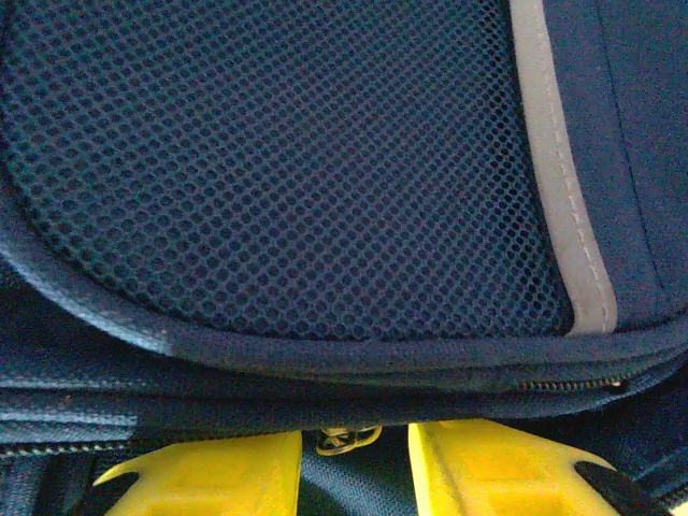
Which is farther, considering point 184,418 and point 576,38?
point 576,38

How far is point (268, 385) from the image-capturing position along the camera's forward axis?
76 millimetres

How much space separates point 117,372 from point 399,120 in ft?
0.259

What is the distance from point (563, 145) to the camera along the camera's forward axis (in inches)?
3.86

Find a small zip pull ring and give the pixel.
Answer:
(346, 435)

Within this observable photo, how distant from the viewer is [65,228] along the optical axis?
2.77 inches

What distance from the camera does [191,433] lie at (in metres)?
0.075

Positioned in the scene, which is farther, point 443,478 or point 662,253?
point 662,253

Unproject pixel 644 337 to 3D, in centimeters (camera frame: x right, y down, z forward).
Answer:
(6.3, 1.6, 8.7)

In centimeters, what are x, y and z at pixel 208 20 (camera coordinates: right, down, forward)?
(-3.1, -5.3, 9.3)

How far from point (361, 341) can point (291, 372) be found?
1.4 cm

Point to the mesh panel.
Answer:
[280, 161]

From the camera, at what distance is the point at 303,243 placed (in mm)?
83

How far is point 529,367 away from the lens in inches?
3.28

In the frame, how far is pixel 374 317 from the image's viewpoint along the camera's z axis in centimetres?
8.1

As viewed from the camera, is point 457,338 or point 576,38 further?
point 576,38

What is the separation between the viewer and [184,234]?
2.98 inches

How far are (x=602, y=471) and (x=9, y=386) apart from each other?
92mm

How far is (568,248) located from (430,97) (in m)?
0.049
